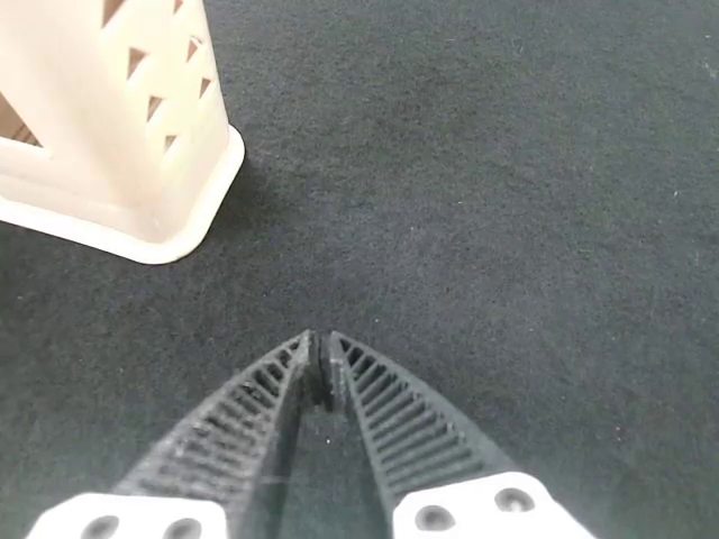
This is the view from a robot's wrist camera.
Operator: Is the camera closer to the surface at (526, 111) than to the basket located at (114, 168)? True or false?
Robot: false
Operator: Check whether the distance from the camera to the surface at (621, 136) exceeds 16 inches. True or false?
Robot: false
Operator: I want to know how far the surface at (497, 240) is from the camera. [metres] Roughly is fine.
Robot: 0.19 metres
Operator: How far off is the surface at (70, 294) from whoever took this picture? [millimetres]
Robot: 175 millimetres
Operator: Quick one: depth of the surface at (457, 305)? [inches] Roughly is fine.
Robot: 7 inches
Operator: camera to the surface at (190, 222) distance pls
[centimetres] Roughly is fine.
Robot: 18 centimetres
